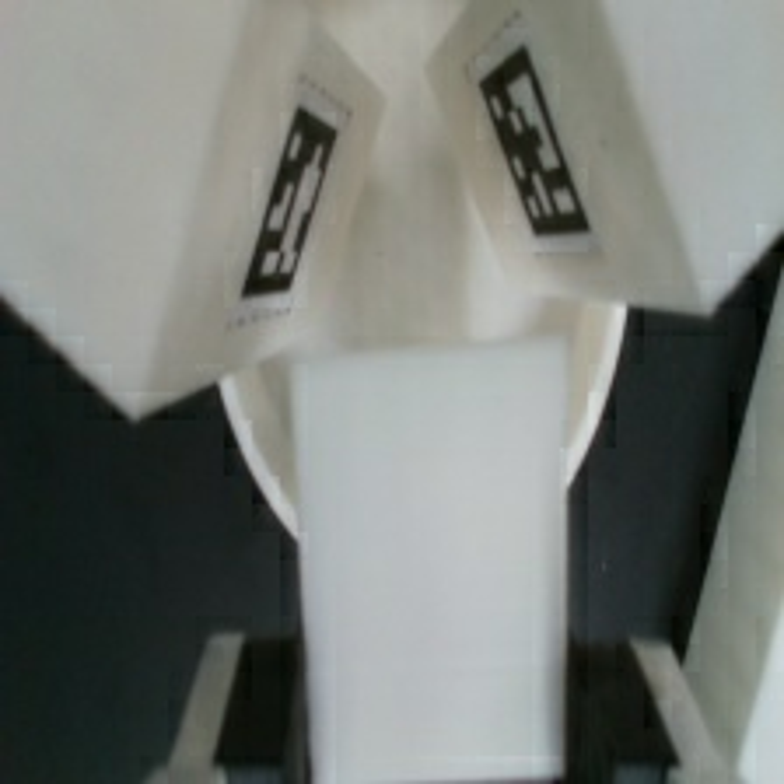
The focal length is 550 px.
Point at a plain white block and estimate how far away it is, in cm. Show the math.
Pixel: (421, 526)
Edges: (302, 561), (565, 561)
Size in the image = 565 - 302 = 263 px
True size: about 3.8 cm
Distance from the camera = focal length * true size / size in the image = 550 * 3.8 / 263 = 7.9 cm
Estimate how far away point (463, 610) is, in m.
0.081
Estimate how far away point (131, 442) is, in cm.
16.7
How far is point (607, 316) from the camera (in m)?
0.133
